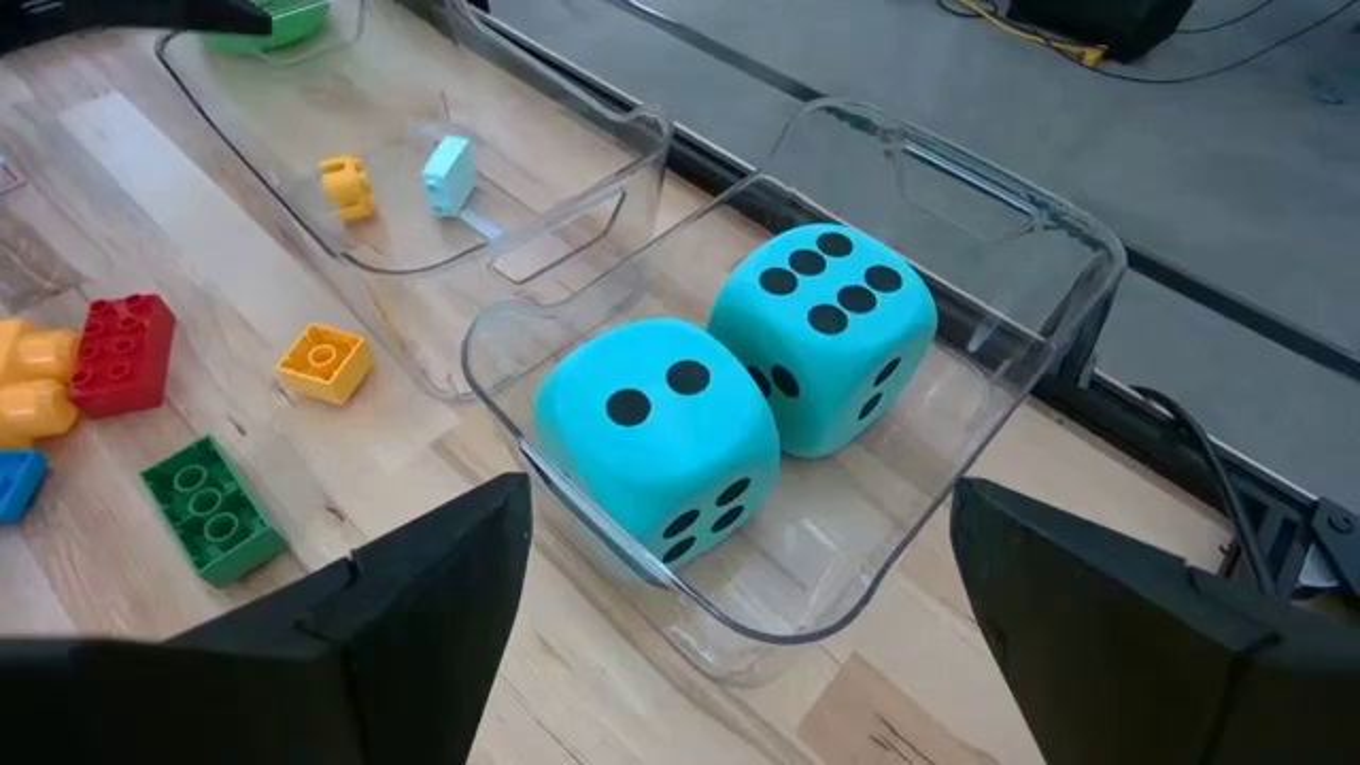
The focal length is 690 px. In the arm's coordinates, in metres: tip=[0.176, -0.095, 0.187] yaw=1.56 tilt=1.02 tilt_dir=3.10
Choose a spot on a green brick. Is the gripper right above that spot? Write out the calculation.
Green brick: at (228, 538)
Where the gripper would land: (686, 750)
Offset right in the picture: about -0.197 m
Offset up in the picture: about 0.075 m
Picture right, in the arm's axes = (cos(yaw), sin(yaw)) = (cos(1.56), sin(1.56)) = (0.011, 1.000)
Picture up, in the arm's axes = (-sin(yaw), cos(yaw)) = (-1.000, 0.011)
Move = offset right * picture right + offset up * picture up = -0.197 * (0.011, 1.000) + 0.075 * (-1.000, 0.011) = (-0.077, -0.196) m
Target = tip + move = (0.176, -0.095) + (-0.077, -0.196) = (0.099, -0.291) m
Distance to move = sqrt((-0.077)^2 + (-0.196)^2) = 0.211 m
Lined up (within 0.02 m)? 0.211 >= 0.02, so no
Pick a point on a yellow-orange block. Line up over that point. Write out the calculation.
Yellow-orange block: at (324, 368)
Where the gripper would land: (686, 750)
Offset right in the picture: about -0.185 m
Offset up in the picture: about 0.168 m
Picture right, in the arm's axes = (cos(yaw), sin(yaw)) = (cos(1.56), sin(1.56)) = (0.011, 1.000)
Picture up, in the arm's axes = (-sin(yaw), cos(yaw)) = (-1.000, 0.011)
Move = offset right * picture right + offset up * picture up = -0.185 * (0.011, 1.000) + 0.168 * (-1.000, 0.011) = (-0.170, -0.183) m
Target = tip + move = (0.176, -0.095) + (-0.170, -0.183) = (0.006, -0.278) m
Distance to move = sqrt((-0.170)^2 + (-0.183)^2) = 0.250 m
Lined up to begin with (within 0.02 m)? 0.250 >= 0.02, so no
